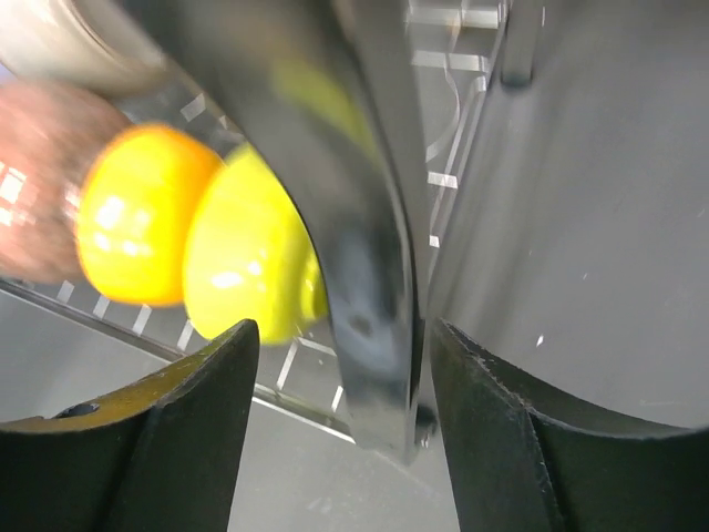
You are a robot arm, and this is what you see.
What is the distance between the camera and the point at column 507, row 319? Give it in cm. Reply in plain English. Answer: The camera is separated from the point at column 507, row 319 by 29.0 centimeters.
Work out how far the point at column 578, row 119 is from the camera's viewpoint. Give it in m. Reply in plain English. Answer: Looking through the camera, the point at column 578, row 119 is about 0.311 meters away.
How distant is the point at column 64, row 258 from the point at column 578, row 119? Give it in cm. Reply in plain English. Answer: The distance of the point at column 578, row 119 from the point at column 64, row 258 is about 35.3 centimeters.
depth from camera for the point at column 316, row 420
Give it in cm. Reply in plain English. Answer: Along the camera's viewing axis, the point at column 316, row 420 is 30.6 centimeters out.
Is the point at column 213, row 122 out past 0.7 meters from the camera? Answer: No.
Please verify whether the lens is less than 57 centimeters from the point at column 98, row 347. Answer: Yes.
